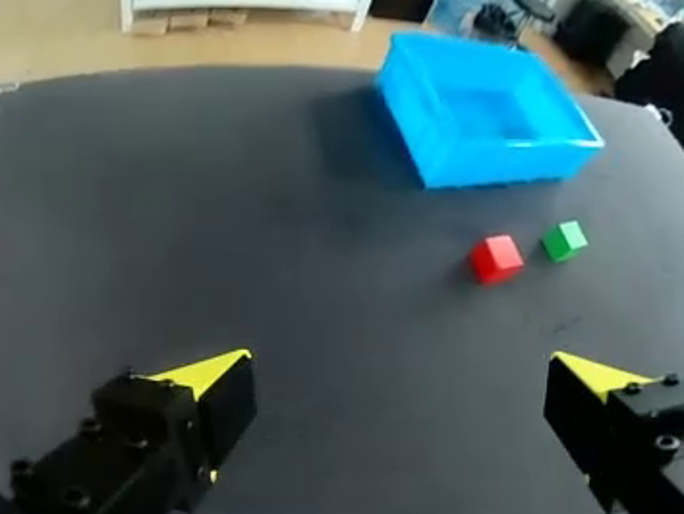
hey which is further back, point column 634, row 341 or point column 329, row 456 point column 634, row 341
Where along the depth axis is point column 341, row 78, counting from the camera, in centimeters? about 42.8 cm
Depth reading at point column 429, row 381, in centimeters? about 28.5 cm
